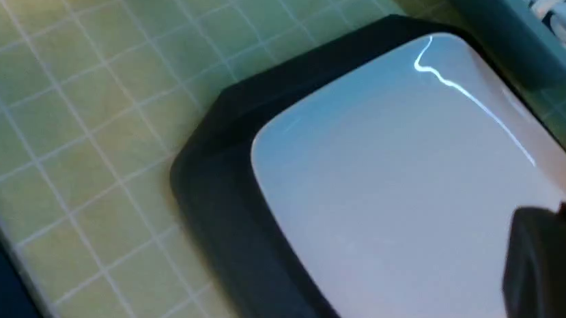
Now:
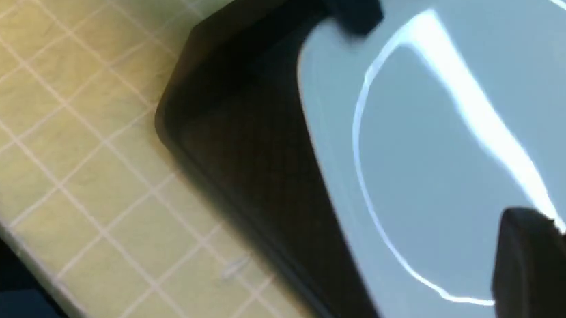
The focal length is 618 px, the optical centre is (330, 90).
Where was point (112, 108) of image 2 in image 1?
[132, 148]
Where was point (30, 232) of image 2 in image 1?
[34, 256]
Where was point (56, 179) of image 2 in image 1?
[68, 208]
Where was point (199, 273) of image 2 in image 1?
out of view
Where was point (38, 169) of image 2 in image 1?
[53, 195]
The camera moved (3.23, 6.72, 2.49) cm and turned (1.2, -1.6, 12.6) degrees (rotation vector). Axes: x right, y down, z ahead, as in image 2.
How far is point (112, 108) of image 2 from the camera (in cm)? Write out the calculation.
Same point in image 1: (132, 148)
Lens distortion: small
With the camera's turn undone = (132, 148) rotated by (-1.2, 1.6, -12.6) degrees = (169, 200)
Disparity in y = 200 − 108 = 92 px
Pixels from centre = 200 − 90 = 110 px
Depth = (focal length × move down − pixels from centre × move ahead) / disparity = (618 × 6.72 − 110 × 2.49) / 92 = (4152.96 − 273.9) / 92 = 3879.06 / 92 = 42.2 cm
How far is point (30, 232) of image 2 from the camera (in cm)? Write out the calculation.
Same point in image 1: (34, 256)
Lens distortion: small
With the camera's turn undone = (34, 256) rotated by (-1.2, 1.6, -12.6) degrees = (97, 326)
Disparity in y = 326 − 232 = 94 px
Pixels from centre = 326 − 90 = 236 px
Depth = (focal length × move down − pixels from centre × move ahead) / disparity = (618 × 6.72 − 236 × 2.49) / 94 = (4152.96 − 587.64) / 94 = 3565.32 / 94 = 37.9 cm
